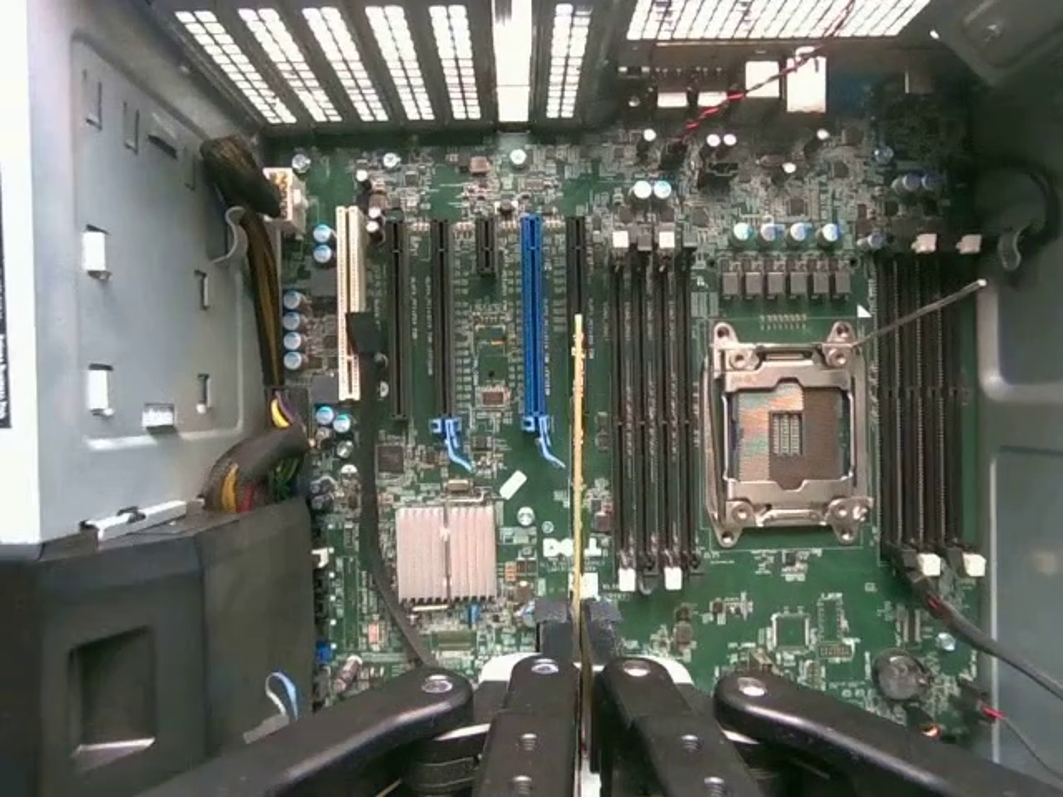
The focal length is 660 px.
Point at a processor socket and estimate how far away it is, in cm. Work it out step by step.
Location: (784, 427)
Edges: (783, 344), (788, 525)
Size in the image = √((788 − 783)² + (525 − 344)²) = 181 px
Physical size ≈ 8.3 cm
Distance = focal length × physical size ÷ size in the image = 660 × 8.3 ÷ 181 = 30.3 cm
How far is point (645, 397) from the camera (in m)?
0.299
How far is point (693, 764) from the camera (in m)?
0.079
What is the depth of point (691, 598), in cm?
30.3
